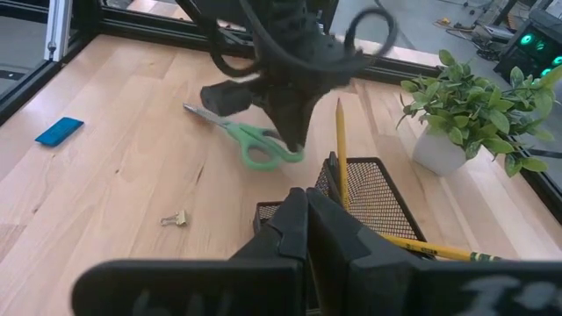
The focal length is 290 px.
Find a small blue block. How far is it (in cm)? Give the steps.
Position in the image: (67, 125)
Opposite edges: (43, 144), (74, 119)
Apparent size = √((74 − 43)² + (144 − 119)²) = 40 px
Real size ≈ 4.4 cm
Depth = focal length × real size ÷ apparent size = 290 × 4.4 ÷ 40 = 31.9 cm
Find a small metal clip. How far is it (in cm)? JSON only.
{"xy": [176, 219], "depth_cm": 28.1}
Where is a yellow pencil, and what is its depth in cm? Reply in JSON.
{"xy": [420, 248], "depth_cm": 18.8}
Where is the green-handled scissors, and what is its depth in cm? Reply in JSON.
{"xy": [252, 136], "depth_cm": 37.7}
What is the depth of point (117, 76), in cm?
42.1
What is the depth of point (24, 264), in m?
0.229
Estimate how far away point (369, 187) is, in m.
0.249
